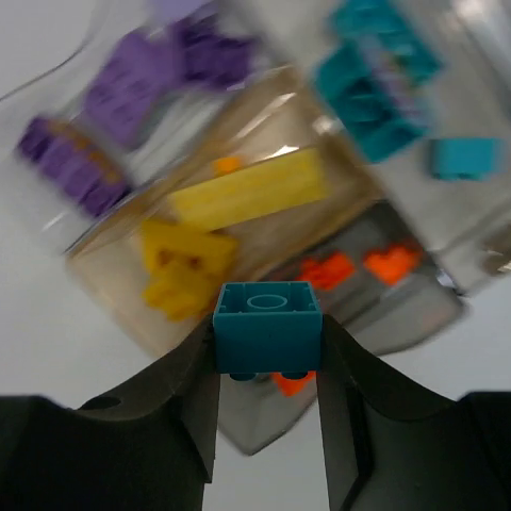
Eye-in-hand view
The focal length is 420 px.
1. Which has less clearance from the photo's top edge, the purple lego at column 139, row 73 or the yellow lego at column 284, row 181?
the purple lego
2. Using only one horizontal arrow key, which one, left or right, walks a crosshair from the purple lego at column 139, row 73 onto the yellow lego at column 284, row 181?
right
3. Suppose the yellow lego at column 284, row 181 and the purple lego at column 139, row 73 swapped spots. In the image, which side of the yellow lego at column 284, row 181 would the purple lego at column 139, row 73 then be on: left or right?
right
